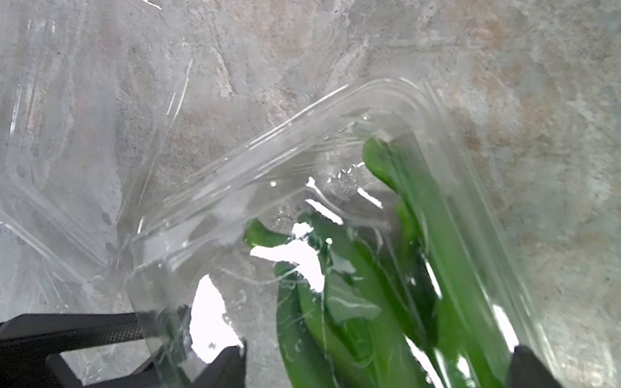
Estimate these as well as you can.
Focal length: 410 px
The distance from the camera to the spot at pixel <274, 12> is 19.4 centimetres.
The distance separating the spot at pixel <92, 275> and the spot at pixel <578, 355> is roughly 29.1 centimetres.
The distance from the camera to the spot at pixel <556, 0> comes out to 12.7 centimetres.
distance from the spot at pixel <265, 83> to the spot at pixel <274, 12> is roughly 3.2 centimetres
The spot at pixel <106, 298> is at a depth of 31.0 centimetres.
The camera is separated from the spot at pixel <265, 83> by 20.5 centimetres.
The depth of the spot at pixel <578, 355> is 15.1 centimetres.
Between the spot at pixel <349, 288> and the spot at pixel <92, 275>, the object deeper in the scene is the spot at pixel <92, 275>.
